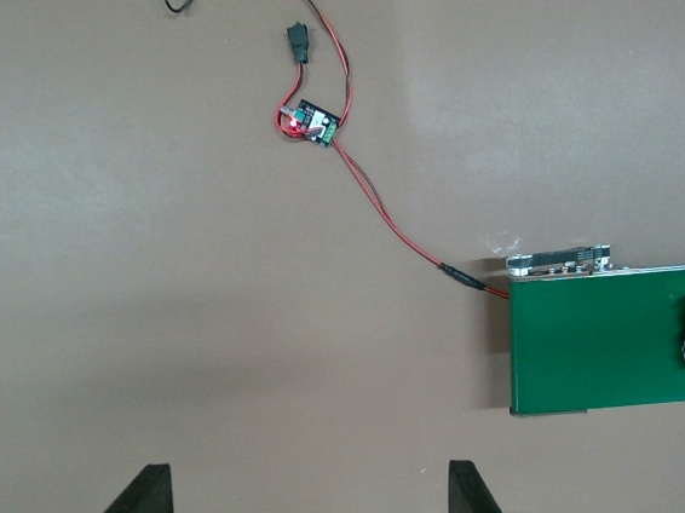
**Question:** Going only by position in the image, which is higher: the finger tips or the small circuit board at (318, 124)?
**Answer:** the small circuit board at (318, 124)

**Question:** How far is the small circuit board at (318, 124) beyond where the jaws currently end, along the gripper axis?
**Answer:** 373 mm

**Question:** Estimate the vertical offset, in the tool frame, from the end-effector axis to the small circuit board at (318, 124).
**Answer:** up by 220 mm

